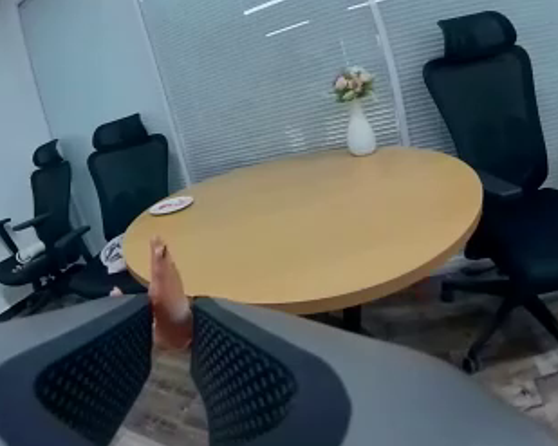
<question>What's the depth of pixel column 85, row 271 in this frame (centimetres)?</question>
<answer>108.5 cm</answer>
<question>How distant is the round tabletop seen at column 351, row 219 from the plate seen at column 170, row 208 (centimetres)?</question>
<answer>55.1 cm</answer>
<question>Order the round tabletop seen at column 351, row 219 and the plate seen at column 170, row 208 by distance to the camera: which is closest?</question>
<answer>the round tabletop</answer>
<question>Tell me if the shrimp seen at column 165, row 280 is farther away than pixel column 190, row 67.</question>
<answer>no</answer>
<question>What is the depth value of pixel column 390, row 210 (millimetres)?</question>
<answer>574 mm</answer>
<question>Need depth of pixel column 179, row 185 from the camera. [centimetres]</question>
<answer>143.8 cm</answer>
